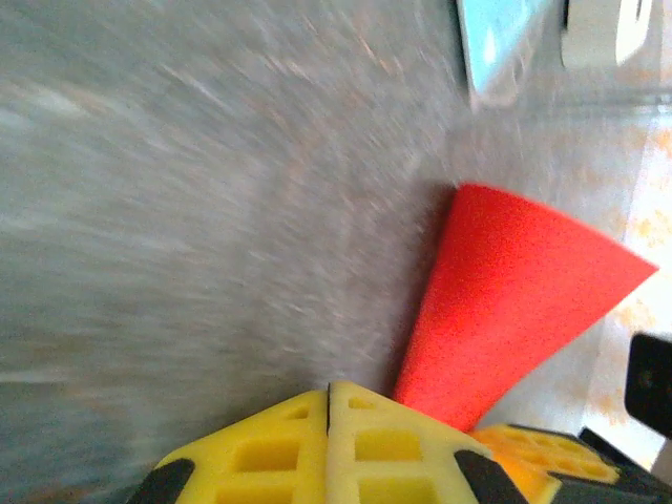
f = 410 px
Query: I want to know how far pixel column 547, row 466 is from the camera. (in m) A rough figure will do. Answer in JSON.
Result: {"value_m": 0.17}
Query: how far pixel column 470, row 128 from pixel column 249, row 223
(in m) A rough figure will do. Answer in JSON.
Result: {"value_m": 0.09}
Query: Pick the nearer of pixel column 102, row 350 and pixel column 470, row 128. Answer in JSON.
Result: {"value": "pixel column 102, row 350"}
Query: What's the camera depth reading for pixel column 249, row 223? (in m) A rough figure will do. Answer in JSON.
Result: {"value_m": 0.07}
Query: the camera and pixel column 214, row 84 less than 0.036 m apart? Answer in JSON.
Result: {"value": false}
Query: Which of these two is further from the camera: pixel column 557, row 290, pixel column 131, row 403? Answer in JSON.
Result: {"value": "pixel column 557, row 290"}
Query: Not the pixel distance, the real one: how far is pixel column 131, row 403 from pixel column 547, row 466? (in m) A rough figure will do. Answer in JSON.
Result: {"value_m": 0.17}
